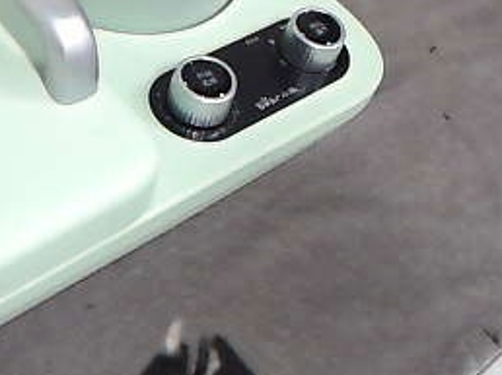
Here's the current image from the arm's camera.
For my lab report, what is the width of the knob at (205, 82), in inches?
Somewhere near 1.3in.
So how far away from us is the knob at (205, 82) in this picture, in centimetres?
It's 44.3cm away.
